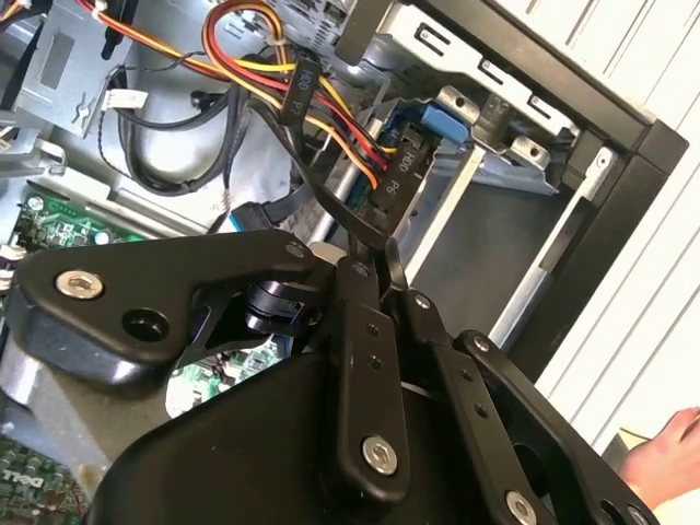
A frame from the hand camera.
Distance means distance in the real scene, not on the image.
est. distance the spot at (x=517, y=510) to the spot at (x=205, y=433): 1.9 inches
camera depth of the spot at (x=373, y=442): 2.6 inches
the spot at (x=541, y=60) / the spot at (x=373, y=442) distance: 5.5 inches
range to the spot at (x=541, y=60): 5.7 inches
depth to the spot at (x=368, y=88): 8.8 inches
